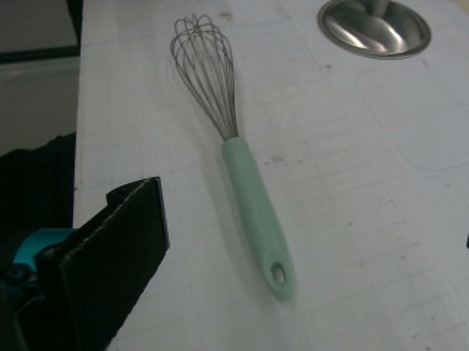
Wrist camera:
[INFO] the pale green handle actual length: 130 mm
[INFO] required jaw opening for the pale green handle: 24 mm
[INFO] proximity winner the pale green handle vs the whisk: the pale green handle
